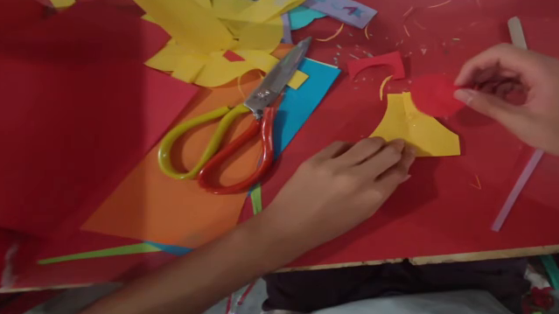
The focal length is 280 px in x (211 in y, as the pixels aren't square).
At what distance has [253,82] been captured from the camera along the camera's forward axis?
32.5 cm

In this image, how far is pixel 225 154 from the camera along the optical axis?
315mm

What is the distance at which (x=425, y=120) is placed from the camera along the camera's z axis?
10.32 inches

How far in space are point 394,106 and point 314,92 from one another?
3.54 inches

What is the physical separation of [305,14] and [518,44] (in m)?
0.256

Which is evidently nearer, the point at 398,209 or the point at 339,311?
the point at 398,209

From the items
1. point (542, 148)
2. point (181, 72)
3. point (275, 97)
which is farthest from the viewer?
point (181, 72)

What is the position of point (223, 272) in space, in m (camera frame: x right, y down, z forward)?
(-0.039, 0.119, 0.259)

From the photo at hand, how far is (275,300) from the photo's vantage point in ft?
1.519

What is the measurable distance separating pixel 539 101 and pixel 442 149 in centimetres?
11.5

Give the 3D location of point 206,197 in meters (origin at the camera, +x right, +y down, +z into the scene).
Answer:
(-0.069, 0.053, 0.330)

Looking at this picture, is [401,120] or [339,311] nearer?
[401,120]

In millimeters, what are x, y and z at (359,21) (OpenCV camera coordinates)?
(89, -211, 293)

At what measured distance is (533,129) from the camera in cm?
15.2

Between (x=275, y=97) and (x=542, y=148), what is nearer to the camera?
(x=542, y=148)

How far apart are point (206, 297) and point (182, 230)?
3.61 inches

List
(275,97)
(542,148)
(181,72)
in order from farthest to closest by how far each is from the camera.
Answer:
1. (181,72)
2. (275,97)
3. (542,148)

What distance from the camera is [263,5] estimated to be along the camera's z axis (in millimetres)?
317

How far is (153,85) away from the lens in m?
0.348

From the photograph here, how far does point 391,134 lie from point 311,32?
184 millimetres

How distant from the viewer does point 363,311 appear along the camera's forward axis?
0.348 meters

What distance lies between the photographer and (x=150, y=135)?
34.6 cm

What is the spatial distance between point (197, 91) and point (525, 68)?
31.5 cm
